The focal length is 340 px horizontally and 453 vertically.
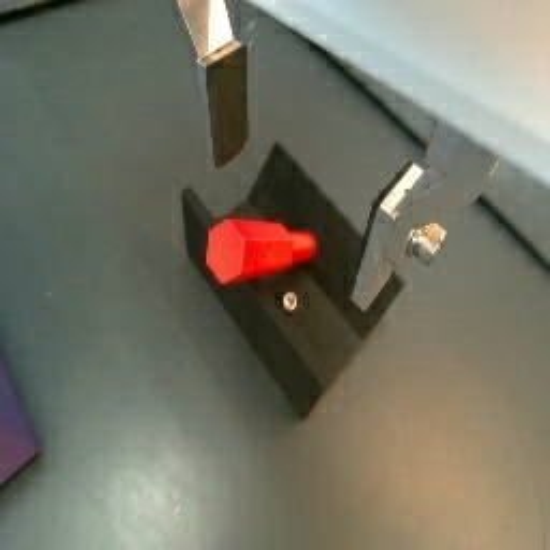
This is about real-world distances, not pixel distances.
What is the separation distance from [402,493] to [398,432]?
2.6 cm

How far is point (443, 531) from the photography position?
0.19 meters

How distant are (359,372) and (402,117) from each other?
21.3 cm

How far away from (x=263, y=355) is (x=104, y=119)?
21.2 centimetres

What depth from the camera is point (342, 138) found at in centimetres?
32.0

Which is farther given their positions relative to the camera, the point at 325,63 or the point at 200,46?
the point at 325,63

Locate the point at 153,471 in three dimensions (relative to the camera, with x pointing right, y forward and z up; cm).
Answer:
(-6.3, 18.4, -8.0)

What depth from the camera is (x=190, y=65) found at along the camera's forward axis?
336mm

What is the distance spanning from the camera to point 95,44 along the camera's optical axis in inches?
13.01

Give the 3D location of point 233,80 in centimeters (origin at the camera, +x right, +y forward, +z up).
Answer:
(-1.4, 13.2, 5.8)

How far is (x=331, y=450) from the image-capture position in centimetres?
20.1

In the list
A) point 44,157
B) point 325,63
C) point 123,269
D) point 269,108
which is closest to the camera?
point 123,269

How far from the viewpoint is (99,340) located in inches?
8.26

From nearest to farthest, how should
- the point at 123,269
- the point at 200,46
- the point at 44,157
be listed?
the point at 200,46 → the point at 123,269 → the point at 44,157

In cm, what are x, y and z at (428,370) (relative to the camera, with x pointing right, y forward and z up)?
(11.1, 23.1, -4.8)

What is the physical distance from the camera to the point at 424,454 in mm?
207

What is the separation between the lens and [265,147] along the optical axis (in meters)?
0.30

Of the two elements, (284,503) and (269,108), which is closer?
(284,503)

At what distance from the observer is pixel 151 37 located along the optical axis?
13.63 inches

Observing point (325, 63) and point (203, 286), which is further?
point (325, 63)

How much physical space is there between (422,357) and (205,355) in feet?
0.49

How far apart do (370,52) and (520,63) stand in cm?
2.7

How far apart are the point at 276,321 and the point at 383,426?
9.3 centimetres
